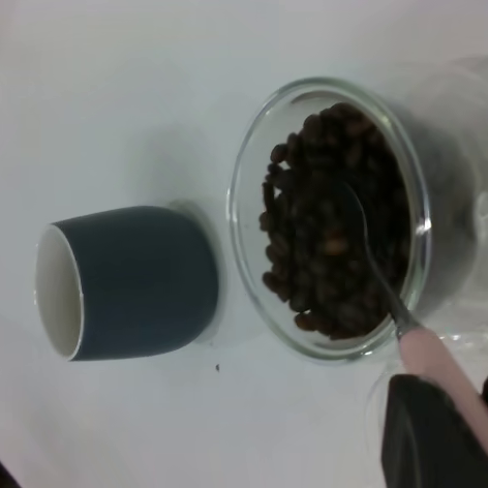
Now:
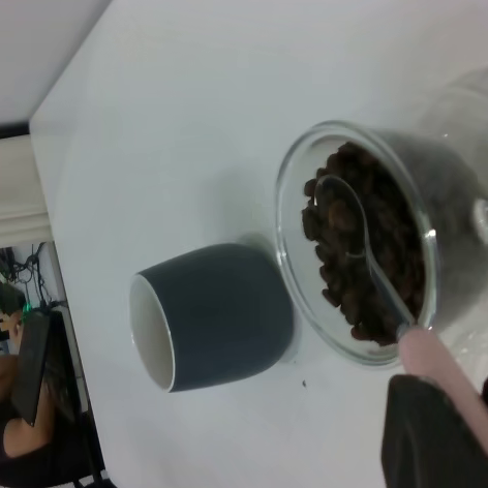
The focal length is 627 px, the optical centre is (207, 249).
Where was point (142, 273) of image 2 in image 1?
[57, 224]
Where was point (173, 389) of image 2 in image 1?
[75, 358]
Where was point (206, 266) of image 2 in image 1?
[132, 226]
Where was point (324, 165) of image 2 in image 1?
[300, 127]
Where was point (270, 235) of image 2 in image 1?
[207, 204]
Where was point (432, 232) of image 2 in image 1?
[428, 220]
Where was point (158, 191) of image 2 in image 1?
[83, 138]
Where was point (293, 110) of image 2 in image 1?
[254, 68]
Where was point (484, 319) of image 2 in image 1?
[431, 325]
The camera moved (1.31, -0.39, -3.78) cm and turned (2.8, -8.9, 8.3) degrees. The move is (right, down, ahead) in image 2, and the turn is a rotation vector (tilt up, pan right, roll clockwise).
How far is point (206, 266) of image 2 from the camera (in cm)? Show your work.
Match in image 1: (132, 226)
Lens distortion: small
With the camera's turn undone = (132, 226) rotated by (-2.8, 8.9, -8.3) degrees = (229, 261)
Shift in x = 229 - 206 = 23 px
Pixels from centre = 229 - 207 = 22 px
Depth = (focal length · move right - pixels from centre · move ahead) / shift = (627 · 1.31 - 22 · (-3.78)) / 23 = (821.37 - (-83.16)) / 23 = 904.53 / 23 = 39.3 cm
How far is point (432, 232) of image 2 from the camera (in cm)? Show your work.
Match in image 1: (428, 220)
Lens distortion: small
With the camera's turn undone = (428, 220) rotated by (-2.8, 8.9, -8.3) degrees = (539, 209)
Shift in x = 539 - 432 = 107 px
Pixels from centre = 539 - 207 = 332 px
Depth = (focal length · move right - pixels from centre · move ahead) / shift = (627 · 1.31 - 332 · (-3.78)) / 107 = (821.37 - (-1254.96)) / 107 = 2076.33 / 107 = 19.4 cm
